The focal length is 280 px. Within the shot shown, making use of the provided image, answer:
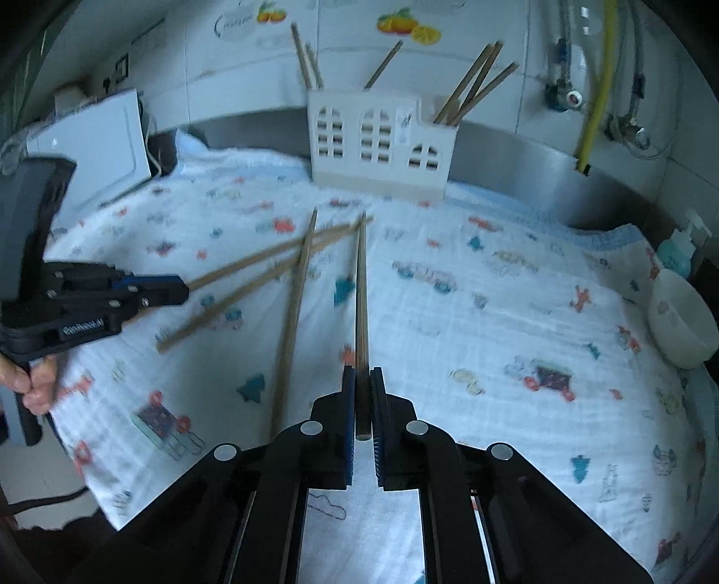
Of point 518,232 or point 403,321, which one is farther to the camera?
point 518,232

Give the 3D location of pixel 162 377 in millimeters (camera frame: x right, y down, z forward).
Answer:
(-128, 47, 143)

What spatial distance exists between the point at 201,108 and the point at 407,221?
53.3 centimetres

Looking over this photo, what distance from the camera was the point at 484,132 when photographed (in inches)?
12.53

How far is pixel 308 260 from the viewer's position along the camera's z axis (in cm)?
22.8

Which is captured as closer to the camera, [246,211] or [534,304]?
[534,304]

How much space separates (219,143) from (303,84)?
218mm

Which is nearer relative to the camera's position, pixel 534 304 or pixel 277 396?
pixel 277 396

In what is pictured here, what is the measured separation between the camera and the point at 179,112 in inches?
16.65

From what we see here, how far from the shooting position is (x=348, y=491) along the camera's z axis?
0.356ft

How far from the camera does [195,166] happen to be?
458 mm

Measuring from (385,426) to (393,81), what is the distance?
1.493 ft

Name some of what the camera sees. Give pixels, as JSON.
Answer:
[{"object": "white bowl", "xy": [683, 319]}, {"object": "soap bottle", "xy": [681, 252]}, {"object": "white appliance", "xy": [103, 144]}]

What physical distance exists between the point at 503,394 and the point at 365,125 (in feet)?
1.030

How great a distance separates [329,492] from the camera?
0.353 feet

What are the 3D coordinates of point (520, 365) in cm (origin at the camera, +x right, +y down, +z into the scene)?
(10.8, 4.0, 16.0)

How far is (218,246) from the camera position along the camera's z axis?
0.249 meters

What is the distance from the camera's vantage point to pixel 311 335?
0.175 m
